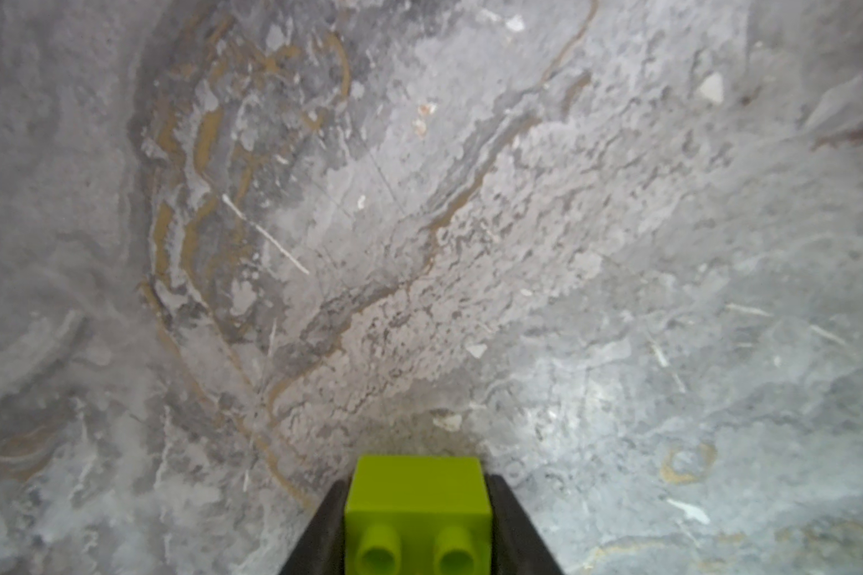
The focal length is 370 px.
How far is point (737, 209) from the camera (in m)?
0.086
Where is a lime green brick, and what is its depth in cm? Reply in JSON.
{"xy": [418, 503], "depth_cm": 7.7}
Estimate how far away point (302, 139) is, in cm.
8.5
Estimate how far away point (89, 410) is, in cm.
9.5
